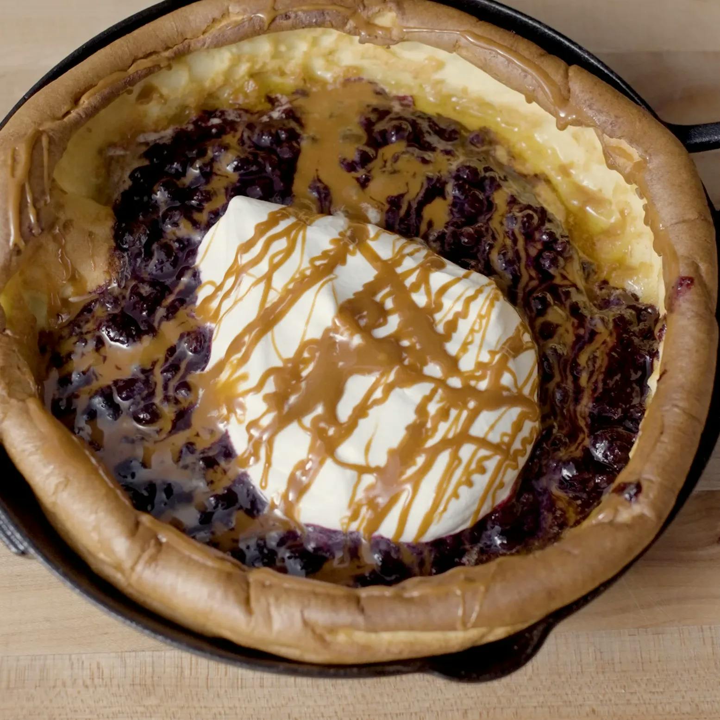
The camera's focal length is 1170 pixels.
Check whether the width of the white cream is under 6 centimeters. Yes or no?
No.

I'd like to know the width of the blueberry compote. (Unit: cm)
20.0

depth from camera for the white cream
(Unit: cm)
37.9

So how far away from us is the dark blueberry @ [612, 446] in this picture? (Unit: cm)
39.7

Let's figure out how wide the dark blueberry @ [612, 446] is. (Unit: cm)
1.3

The dark blueberry @ [612, 446] and the blueberry compote @ [405, 202]: distance? (Unit: cm)
11.4

